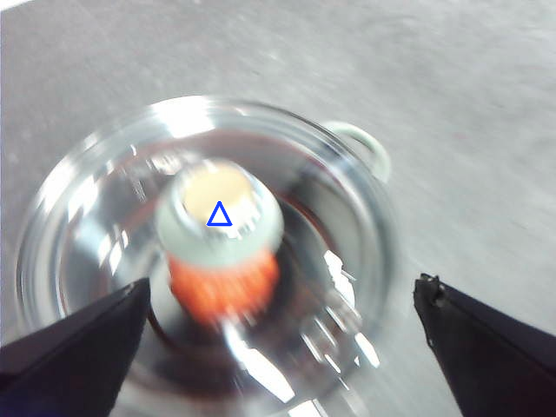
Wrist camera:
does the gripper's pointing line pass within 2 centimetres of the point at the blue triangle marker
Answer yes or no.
No
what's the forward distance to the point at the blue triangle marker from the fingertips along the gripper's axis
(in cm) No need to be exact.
The point at the blue triangle marker lies ahead of the gripper tips, along the gripper axis, by 8 centimetres.
